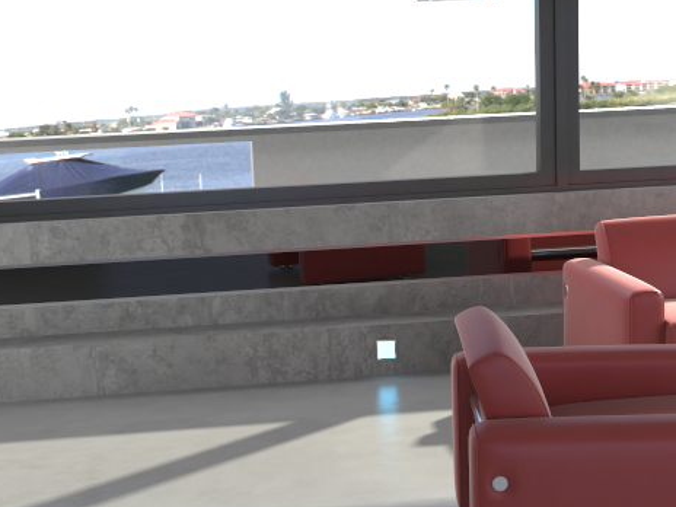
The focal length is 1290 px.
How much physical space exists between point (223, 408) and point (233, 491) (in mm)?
1346

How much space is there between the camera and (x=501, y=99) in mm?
7833

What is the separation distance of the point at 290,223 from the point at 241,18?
123 centimetres

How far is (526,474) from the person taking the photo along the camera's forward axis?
160 inches

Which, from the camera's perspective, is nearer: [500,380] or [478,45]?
[500,380]

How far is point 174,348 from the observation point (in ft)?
23.9

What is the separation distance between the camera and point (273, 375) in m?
7.40

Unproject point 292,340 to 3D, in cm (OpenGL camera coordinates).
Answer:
(-26, -50, -738)

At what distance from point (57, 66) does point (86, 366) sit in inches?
68.5

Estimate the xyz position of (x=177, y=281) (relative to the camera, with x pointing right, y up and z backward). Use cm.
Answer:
(-95, -17, -756)

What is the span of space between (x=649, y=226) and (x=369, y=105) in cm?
178

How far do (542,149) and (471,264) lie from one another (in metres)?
0.82

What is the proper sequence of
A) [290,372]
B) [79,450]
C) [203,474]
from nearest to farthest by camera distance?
[203,474] → [79,450] → [290,372]

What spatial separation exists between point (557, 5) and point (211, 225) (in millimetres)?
2427

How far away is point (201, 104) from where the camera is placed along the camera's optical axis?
7575 millimetres

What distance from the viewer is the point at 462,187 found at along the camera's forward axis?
25.7 ft

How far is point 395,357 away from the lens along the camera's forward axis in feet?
24.6

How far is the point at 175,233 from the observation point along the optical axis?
7.52 m

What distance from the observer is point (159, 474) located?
585 centimetres

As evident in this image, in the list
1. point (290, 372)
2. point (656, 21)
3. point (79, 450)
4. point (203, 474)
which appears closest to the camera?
point (203, 474)

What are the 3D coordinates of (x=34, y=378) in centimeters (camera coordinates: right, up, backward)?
(-171, -70, -720)

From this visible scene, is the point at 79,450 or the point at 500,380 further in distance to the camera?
the point at 79,450

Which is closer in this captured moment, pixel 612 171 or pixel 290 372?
pixel 290 372
